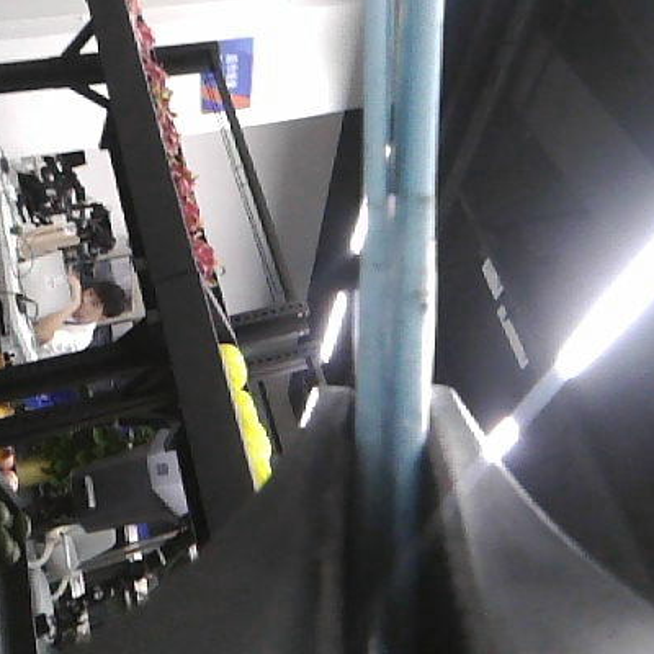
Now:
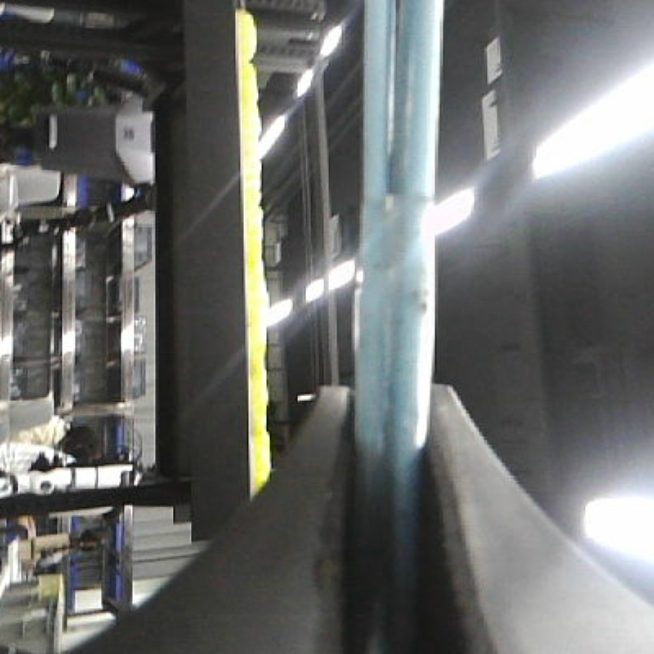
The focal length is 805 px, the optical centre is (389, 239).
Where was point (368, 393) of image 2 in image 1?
moved
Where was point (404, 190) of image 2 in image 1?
moved
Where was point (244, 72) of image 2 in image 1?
[239, 399]
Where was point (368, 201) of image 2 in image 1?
moved
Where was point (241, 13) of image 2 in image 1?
[224, 346]
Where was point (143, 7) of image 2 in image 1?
[141, 360]
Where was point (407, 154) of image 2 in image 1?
moved
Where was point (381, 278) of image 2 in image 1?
moved
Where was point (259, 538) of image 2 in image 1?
on the gripper
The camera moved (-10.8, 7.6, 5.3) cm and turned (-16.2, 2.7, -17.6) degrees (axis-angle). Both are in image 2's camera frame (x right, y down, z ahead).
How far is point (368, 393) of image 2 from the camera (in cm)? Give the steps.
Same point in image 1: it moved, so can't triangulate
Depth by eye ≈ 10.9 cm
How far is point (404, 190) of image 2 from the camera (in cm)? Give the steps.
Same point in image 1: it moved, so can't triangulate
Depth by eye ≈ 11.3 cm
